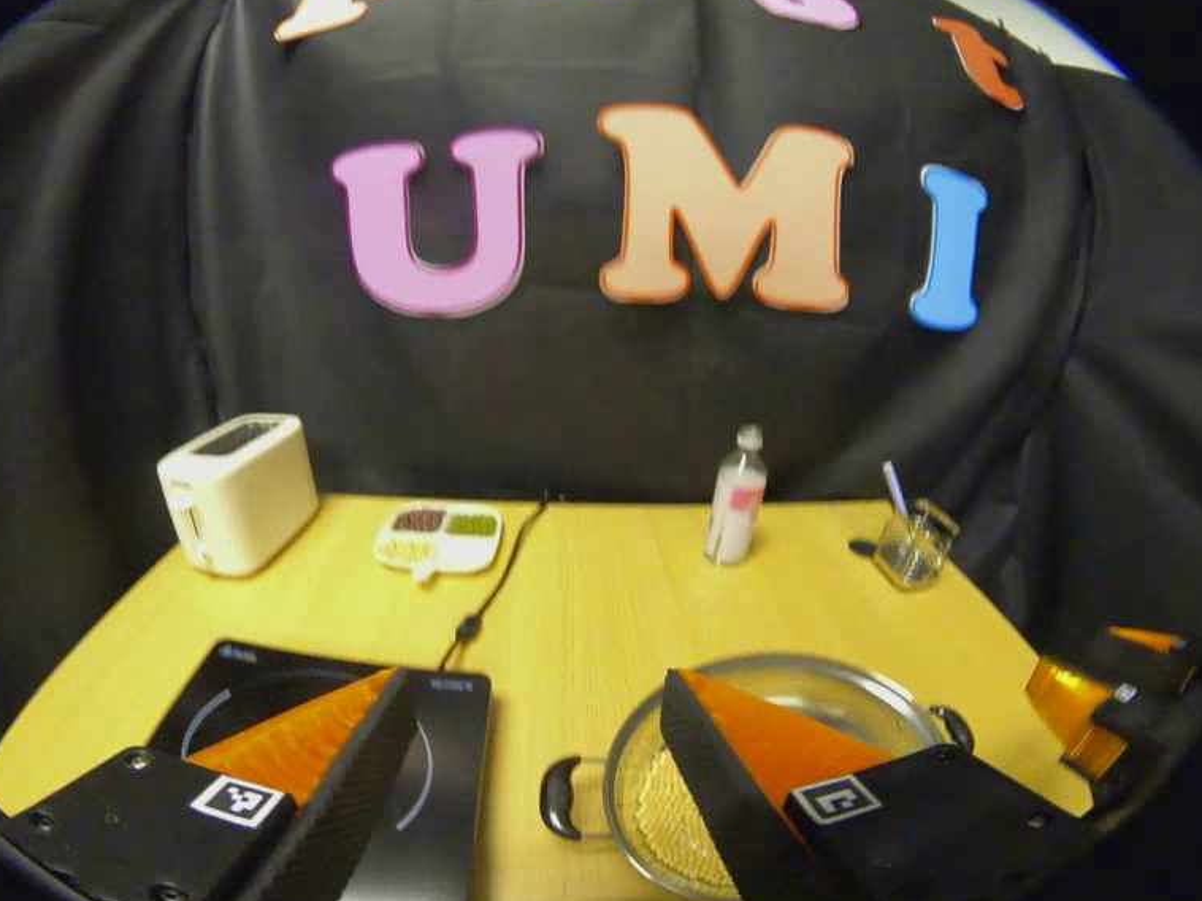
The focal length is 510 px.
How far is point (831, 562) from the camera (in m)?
0.620
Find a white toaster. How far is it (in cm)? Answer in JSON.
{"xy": [238, 494], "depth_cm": 53.4}
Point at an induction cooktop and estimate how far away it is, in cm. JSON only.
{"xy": [444, 793], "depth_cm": 26.7}
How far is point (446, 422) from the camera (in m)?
0.761
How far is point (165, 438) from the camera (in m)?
0.667
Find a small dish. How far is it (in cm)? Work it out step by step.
Pixel: (438, 538)
Endpoints: (380, 539), (499, 546)
Span in the image = √((499 − 380)² + (546 − 539)²) = 119 px
Real span ≈ 16.2 cm
Depth = focal length × real span / span in the image = 510 × 16.2 / 119 = 69.4 cm
